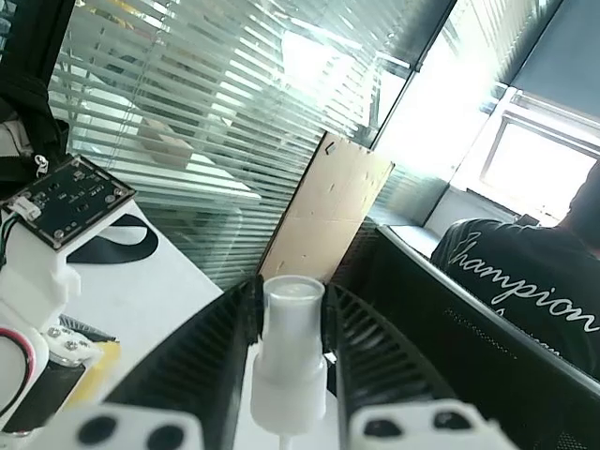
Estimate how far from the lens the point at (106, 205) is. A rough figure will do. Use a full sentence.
From the viewpoint of this photo, the point at (106, 205) is 17 centimetres away.

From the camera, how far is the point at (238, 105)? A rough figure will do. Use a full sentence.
The range from the camera to the point at (238, 105) is 102 centimetres.

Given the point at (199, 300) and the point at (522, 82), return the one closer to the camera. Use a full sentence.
Between the point at (199, 300) and the point at (522, 82), the one that comes first in depth is the point at (199, 300).

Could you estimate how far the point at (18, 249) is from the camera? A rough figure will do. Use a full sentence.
Seen from the camera, the point at (18, 249) lies at a depth of 16 centimetres.

